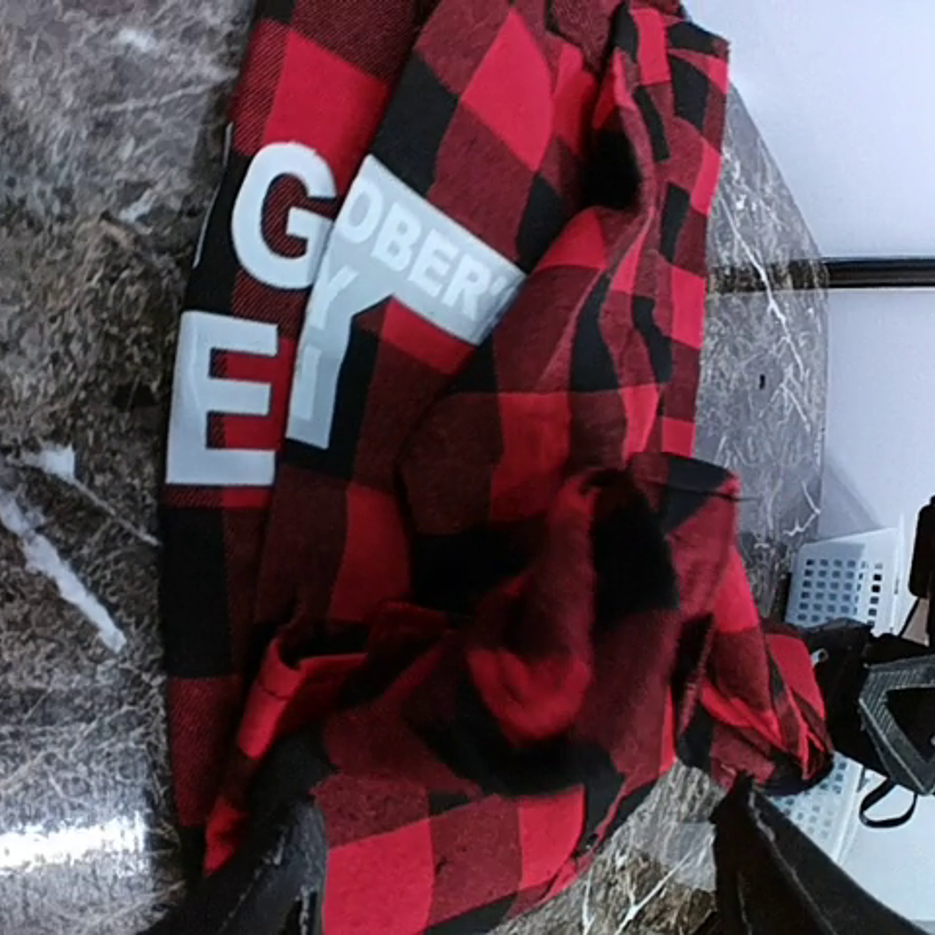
Measured left/right from the fingertips, the flannel at column 371, row 595 sits 1.5 inches to the left.
The forward offset of the flannel at column 371, row 595 from the gripper's fingertips along the gripper's axis is 3.0 inches.
